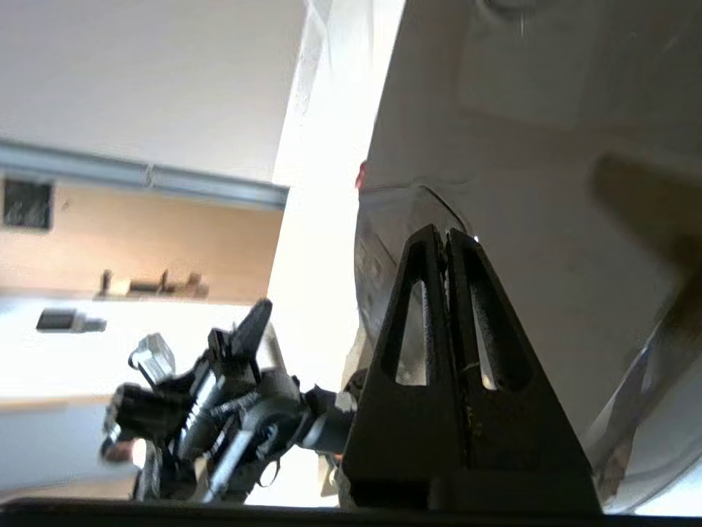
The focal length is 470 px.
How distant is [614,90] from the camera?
149mm

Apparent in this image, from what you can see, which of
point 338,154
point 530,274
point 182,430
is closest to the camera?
point 530,274

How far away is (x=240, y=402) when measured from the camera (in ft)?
1.87

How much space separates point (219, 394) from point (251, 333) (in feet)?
0.25

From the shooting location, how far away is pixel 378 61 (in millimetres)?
699

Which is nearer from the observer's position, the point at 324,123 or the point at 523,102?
the point at 523,102

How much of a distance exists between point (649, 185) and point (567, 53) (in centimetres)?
6.0

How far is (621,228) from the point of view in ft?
0.49

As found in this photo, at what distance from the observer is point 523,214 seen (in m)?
0.18

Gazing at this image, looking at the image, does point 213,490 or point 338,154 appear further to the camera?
point 338,154

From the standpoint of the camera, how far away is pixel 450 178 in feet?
0.74

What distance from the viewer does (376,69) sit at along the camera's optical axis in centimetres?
70.3

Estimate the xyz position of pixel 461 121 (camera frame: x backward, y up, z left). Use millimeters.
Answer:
(-218, 67, -52)

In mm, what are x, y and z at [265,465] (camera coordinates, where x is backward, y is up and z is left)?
(-618, -261, 110)

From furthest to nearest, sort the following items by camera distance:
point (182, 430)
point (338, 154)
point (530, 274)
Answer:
point (338, 154) > point (182, 430) > point (530, 274)

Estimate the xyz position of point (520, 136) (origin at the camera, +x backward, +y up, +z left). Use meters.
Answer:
(-0.188, 0.052, -0.070)

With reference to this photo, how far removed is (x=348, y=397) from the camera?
0.68 m

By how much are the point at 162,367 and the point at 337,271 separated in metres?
0.39

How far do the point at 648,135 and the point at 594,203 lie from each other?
0.03 m

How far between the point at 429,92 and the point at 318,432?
0.50m

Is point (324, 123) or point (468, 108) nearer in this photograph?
point (468, 108)

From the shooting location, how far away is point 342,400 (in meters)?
0.66

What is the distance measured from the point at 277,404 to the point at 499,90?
1.578 ft
